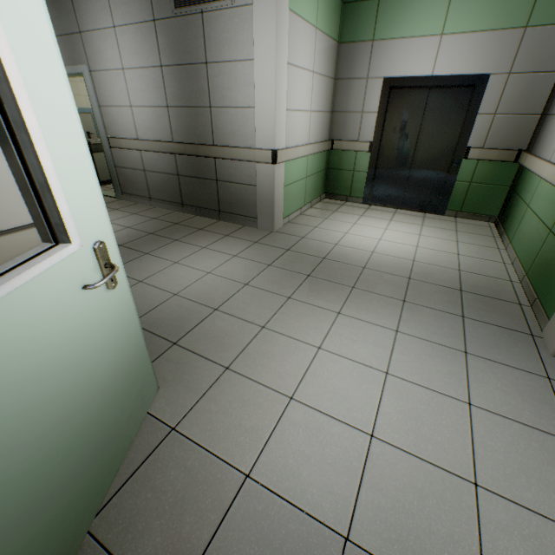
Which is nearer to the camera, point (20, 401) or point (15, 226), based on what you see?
point (20, 401)

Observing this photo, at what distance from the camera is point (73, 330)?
1031 millimetres

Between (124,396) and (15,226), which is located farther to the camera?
(124,396)

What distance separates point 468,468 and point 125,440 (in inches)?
69.2

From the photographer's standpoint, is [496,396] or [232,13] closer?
[496,396]

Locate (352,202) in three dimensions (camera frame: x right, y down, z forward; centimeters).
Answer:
(156, -156, 577)

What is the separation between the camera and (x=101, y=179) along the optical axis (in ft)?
21.5

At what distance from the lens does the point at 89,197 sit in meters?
1.09

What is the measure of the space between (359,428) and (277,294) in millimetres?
1446

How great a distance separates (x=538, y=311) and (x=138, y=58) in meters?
5.81

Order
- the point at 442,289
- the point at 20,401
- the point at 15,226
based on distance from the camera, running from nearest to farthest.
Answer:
the point at 20,401, the point at 15,226, the point at 442,289

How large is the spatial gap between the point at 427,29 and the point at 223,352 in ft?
17.8

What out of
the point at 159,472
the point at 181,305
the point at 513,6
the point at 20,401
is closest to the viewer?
the point at 20,401

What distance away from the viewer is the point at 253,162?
391 cm

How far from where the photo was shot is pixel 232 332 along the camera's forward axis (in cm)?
228

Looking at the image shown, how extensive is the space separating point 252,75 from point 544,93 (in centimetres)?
406

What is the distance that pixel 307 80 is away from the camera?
4.03m

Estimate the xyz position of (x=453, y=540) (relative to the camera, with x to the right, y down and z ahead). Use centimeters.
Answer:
(75, 112, 118)

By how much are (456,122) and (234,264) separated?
4.36 m

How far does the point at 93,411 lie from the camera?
1.16 m

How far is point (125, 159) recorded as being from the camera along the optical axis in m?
5.09

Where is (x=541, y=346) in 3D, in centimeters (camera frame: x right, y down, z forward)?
(209, 55, 220)

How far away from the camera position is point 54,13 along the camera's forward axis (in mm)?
4395
